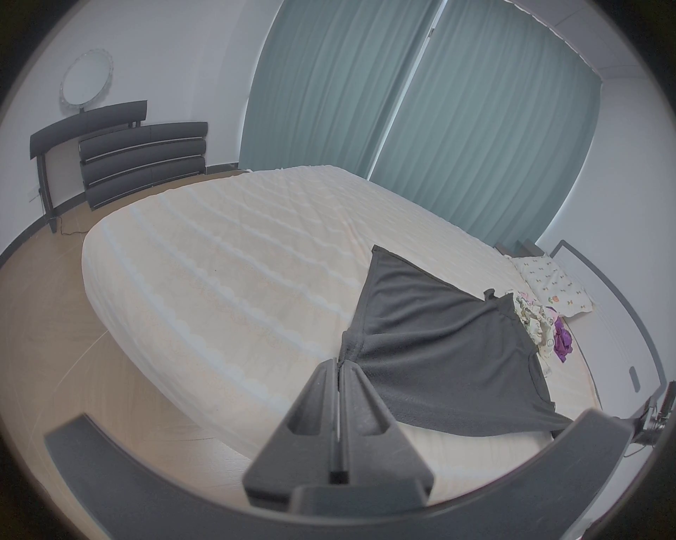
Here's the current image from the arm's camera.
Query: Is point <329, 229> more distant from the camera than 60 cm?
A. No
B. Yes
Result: A
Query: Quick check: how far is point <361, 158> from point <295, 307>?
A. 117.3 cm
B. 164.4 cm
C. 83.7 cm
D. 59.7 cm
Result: B
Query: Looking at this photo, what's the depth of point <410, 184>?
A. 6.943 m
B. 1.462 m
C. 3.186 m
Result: B
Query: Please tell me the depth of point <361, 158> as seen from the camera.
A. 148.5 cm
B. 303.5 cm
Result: A
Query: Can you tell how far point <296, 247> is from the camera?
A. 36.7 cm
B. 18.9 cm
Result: A
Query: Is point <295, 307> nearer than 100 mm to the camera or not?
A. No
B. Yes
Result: A
